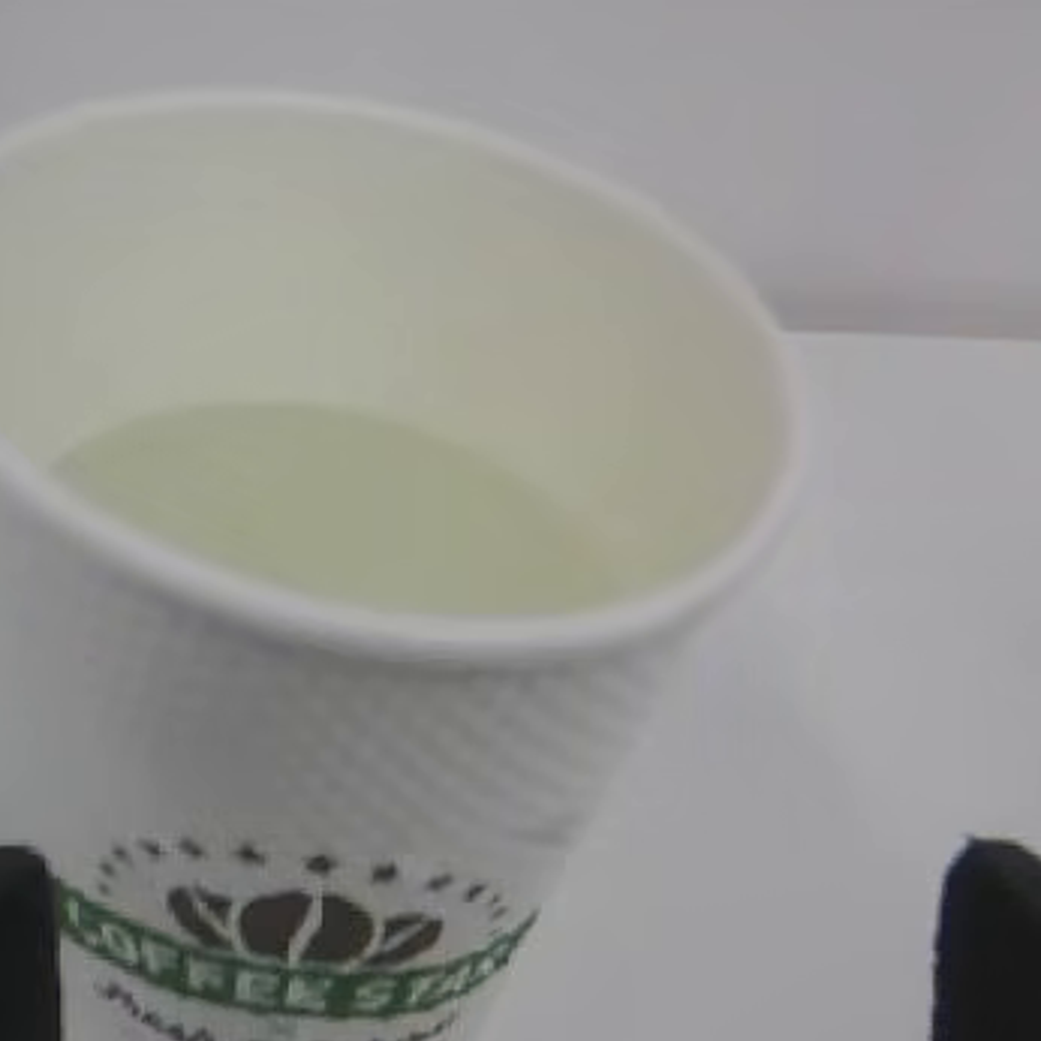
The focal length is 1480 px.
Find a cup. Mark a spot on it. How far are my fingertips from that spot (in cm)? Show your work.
Where the fingertips would meet: pixel (497, 954), depth ≈ 12.0 cm
Cup: pixel (305, 807), depth ≈ 12.4 cm
Ahead = object depth - fingertip depth = 12.4 - 12.0 = 0.4 cm
Right of the fingertips ≈ -1.6 cm
Down from the fingertips ≈ -1.1 cm
Total distance = √(ahead² + right² + down²) = √(0.4² + (-1.6)² + (-1.1)²) = 2.0 cm
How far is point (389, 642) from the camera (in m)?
0.108
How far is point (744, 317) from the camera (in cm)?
15.5
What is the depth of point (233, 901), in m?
0.137
